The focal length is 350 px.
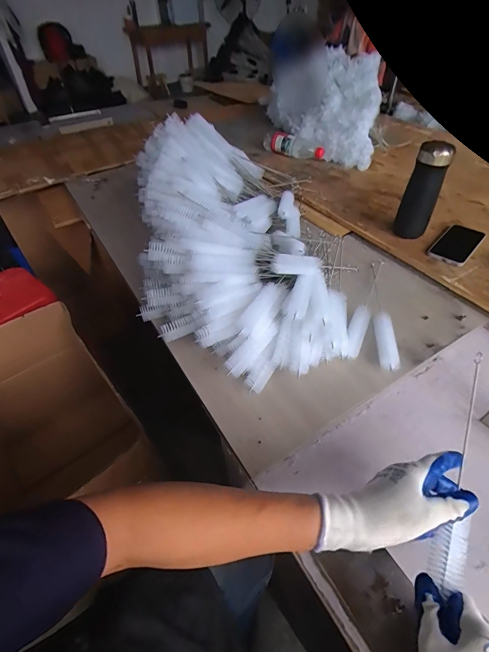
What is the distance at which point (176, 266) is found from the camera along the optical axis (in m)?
0.62

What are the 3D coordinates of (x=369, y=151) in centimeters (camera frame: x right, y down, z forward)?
(40.9, -57.2, 114.0)

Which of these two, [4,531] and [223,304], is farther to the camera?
[223,304]

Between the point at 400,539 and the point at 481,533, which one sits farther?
the point at 481,533

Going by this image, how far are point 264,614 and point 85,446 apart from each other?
810 mm

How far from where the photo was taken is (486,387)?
592 mm

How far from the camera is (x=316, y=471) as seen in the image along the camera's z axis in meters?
0.51

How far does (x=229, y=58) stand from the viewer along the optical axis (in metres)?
2.34

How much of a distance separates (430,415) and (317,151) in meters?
0.97

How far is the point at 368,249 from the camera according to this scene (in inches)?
34.09

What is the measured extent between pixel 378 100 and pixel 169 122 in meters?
0.73

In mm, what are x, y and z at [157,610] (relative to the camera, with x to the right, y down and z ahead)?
(-113, 369, 450)

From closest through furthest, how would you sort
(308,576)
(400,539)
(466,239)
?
(400,539) < (308,576) < (466,239)

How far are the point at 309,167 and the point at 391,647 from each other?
1.21 metres

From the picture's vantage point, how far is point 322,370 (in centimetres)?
57.9

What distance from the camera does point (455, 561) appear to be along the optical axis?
357mm

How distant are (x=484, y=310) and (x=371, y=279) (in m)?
0.22

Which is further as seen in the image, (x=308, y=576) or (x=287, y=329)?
(x=287, y=329)

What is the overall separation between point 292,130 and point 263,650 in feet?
5.32

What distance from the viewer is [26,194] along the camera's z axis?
1.23m

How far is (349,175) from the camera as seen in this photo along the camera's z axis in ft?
3.68

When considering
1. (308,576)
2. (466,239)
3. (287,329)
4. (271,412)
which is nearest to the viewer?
(308,576)

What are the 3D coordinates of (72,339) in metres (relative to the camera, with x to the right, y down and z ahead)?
(-0.589, 0.045, 1.190)
